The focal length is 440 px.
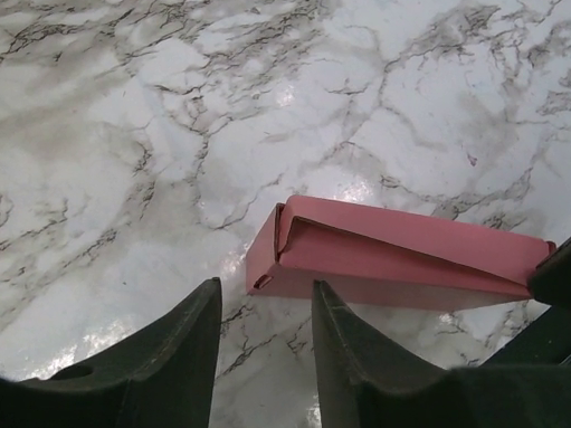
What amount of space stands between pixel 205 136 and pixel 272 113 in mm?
47

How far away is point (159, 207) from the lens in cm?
24.5

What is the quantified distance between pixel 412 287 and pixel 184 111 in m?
0.170

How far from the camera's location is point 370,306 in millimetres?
252

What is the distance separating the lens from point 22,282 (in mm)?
216

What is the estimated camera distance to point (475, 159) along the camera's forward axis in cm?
30.6

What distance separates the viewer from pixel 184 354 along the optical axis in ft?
0.286

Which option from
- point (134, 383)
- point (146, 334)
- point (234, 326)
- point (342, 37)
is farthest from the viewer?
point (342, 37)

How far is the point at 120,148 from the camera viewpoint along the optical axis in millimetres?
253

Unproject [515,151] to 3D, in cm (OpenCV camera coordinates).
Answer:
(16.6, -4.5, 31.7)

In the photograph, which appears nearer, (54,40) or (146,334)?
(146,334)

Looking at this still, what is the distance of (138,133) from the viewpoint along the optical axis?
0.846ft

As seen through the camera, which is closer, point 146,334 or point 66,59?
point 146,334

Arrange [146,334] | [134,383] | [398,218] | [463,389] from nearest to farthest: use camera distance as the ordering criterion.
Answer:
[463,389]
[134,383]
[146,334]
[398,218]

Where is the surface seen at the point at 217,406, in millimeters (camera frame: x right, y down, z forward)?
(-34, 97, 216)

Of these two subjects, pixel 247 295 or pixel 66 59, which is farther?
pixel 66 59

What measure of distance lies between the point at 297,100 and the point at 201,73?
0.064m

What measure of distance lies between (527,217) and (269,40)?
21.4 cm

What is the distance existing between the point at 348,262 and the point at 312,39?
7.75 inches

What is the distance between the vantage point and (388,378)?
0.226ft

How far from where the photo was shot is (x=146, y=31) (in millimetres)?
284

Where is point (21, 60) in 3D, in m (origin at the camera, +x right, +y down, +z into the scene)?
(-0.154, -0.089, 0.258)

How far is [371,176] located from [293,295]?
3.84 inches
